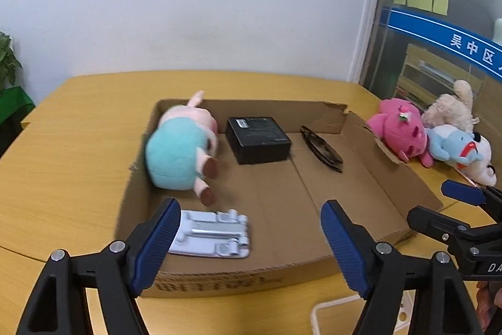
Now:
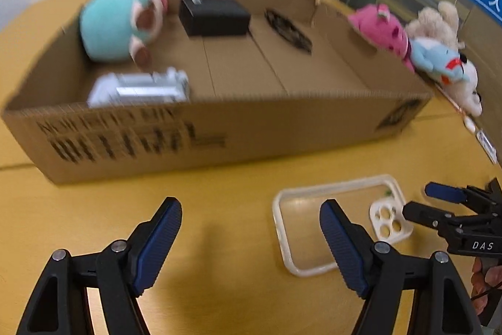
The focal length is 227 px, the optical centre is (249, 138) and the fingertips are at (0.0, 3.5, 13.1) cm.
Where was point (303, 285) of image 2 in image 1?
out of view
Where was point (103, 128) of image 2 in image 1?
[203, 281]
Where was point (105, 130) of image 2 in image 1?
[203, 282]
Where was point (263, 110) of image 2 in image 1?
[311, 266]
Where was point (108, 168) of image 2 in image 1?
[193, 293]
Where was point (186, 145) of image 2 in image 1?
[255, 284]
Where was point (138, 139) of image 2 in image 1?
[225, 284]
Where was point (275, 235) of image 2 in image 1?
[311, 333]
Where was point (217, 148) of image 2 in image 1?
[275, 282]
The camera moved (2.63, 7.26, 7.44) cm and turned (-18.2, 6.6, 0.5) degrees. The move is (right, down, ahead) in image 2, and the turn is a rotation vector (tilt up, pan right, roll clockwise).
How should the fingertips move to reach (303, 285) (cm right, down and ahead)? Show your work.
In image 1: out of view, so can't triangulate
Depth by eye: about 14.2 cm
Right of the camera: about 4.1 cm
Down from the camera: about 11.1 cm
From the fingertips = (right, down, depth) - fingertips = (4.1, 11.1, 14.2) - (0.0, 3.5, 13.1) = (4.1, 7.6, 1.1) cm
Would closing now pinch that exact spot? no
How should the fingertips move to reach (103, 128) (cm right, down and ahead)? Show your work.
In image 1: (203, 281)
Lens distortion: too large to triangulate
Depth by eye: about 11.3 cm
Right of the camera: about -8.6 cm
Down from the camera: about -0.6 cm
From the fingertips = (right, down, depth) - fingertips = (-8.6, -0.6, 11.3) - (0.0, 3.5, 13.1) = (-8.6, -4.1, -1.8) cm
Would closing now pinch that exact spot? no
